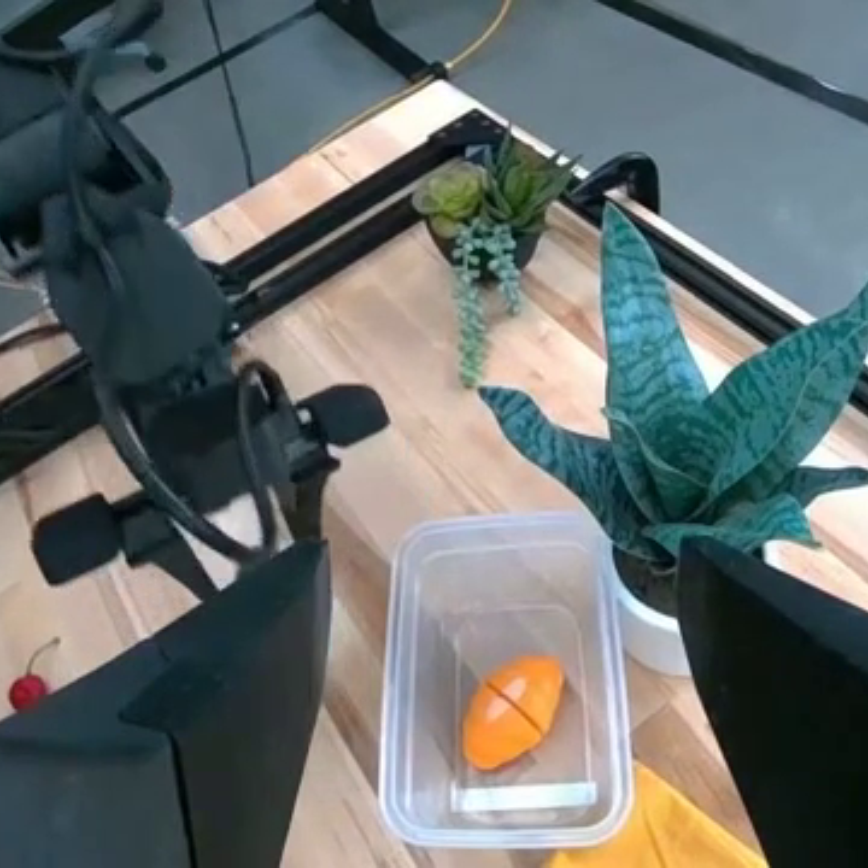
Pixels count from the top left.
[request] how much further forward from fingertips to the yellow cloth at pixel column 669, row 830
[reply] 213mm more.
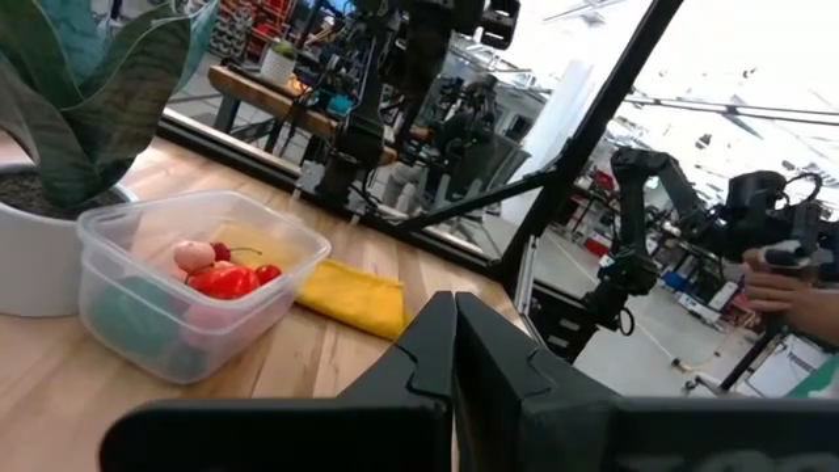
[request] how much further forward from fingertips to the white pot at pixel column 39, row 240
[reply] 150mm more.
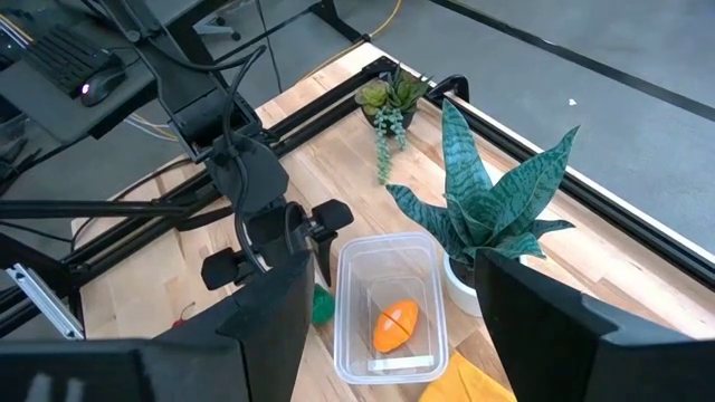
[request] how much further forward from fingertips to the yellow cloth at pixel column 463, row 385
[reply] 214mm more.
